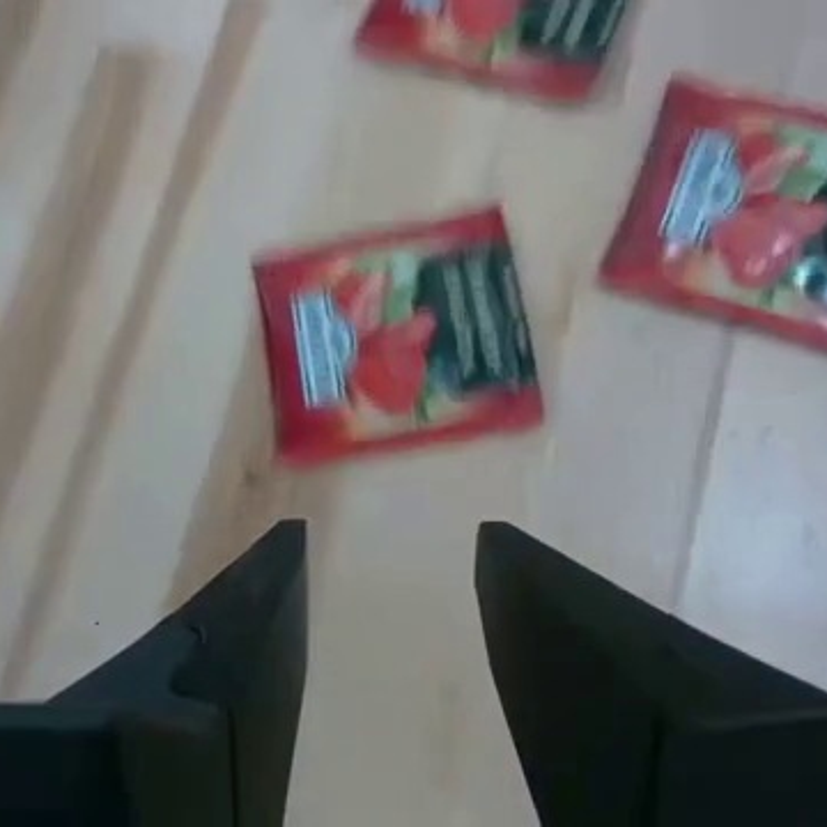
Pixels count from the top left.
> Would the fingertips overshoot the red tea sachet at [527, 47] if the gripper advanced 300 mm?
Yes.
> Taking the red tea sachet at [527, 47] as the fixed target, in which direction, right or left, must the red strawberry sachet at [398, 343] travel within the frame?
Right.
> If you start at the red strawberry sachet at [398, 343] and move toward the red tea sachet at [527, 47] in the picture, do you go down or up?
Up.
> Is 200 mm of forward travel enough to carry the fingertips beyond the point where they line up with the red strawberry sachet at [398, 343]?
Yes.
